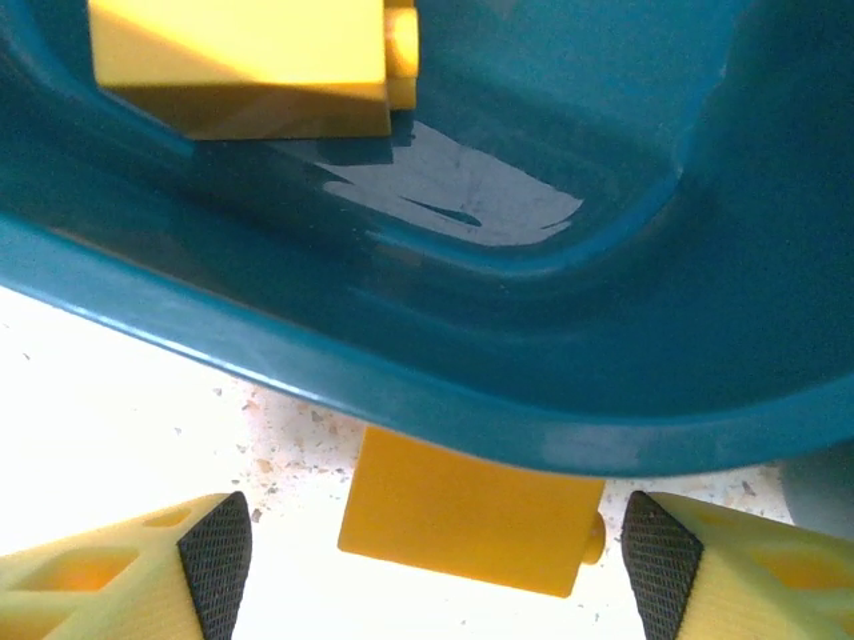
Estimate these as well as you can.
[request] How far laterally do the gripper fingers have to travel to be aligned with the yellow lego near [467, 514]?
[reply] right by 0.005 m
